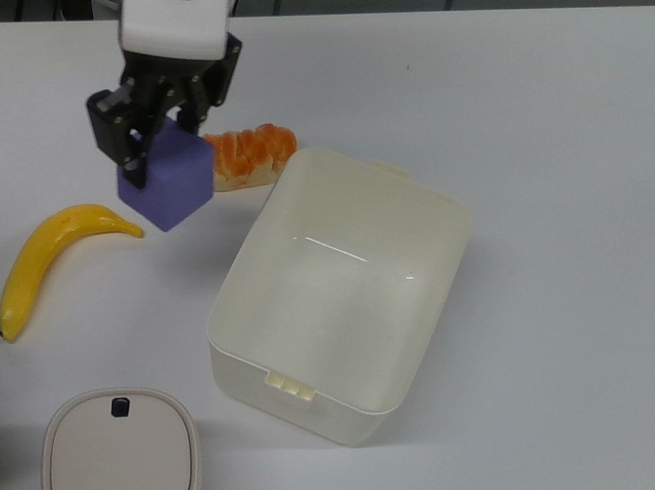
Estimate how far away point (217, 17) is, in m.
0.525
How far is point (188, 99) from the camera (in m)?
0.687
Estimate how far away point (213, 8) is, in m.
0.525
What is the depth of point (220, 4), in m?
0.527
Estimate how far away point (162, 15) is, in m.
0.519
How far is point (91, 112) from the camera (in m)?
0.632
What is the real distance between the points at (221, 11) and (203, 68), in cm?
8.9
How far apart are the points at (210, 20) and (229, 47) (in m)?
0.156
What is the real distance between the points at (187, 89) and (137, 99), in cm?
5.3
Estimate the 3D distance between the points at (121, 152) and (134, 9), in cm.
15.1
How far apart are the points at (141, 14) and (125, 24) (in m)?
0.011
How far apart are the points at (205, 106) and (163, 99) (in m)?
0.070
